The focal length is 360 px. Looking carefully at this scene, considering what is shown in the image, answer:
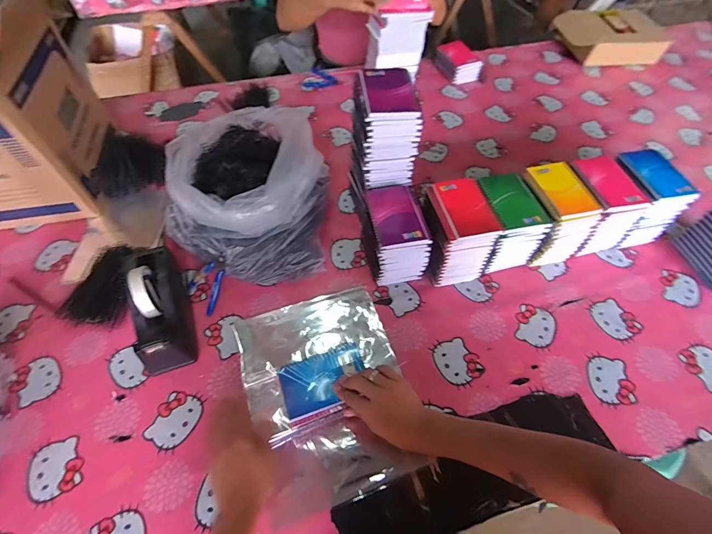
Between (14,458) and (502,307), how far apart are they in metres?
0.845

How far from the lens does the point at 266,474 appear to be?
45.5cm

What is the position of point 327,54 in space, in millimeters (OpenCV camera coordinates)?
(-107, -791, 1330)

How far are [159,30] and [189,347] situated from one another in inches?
94.81

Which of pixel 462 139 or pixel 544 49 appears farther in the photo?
pixel 544 49

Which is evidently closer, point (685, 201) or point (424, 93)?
point (685, 201)

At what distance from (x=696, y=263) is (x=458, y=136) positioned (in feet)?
2.044

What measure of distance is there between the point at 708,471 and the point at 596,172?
5.417ft

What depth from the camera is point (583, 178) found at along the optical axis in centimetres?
69.3

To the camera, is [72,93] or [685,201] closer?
[685,201]

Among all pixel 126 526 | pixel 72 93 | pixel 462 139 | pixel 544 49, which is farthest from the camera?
pixel 544 49

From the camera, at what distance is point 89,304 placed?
67.2 centimetres

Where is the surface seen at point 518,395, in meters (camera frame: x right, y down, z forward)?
(0.274, 0.218, 0.604)

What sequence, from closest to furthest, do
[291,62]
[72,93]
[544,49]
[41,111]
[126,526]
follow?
[126,526] < [41,111] < [72,93] < [544,49] < [291,62]

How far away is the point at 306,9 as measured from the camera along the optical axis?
0.921 meters

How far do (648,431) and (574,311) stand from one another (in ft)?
0.724

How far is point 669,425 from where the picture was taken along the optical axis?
0.590 m

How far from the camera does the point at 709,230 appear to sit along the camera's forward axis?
749mm

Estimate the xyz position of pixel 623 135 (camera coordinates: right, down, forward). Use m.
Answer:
(0.780, -0.383, 1.044)

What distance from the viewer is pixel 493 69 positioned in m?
1.178

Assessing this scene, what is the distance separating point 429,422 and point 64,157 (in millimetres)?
854

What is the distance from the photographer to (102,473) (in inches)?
21.02

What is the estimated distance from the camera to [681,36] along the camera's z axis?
1.436m
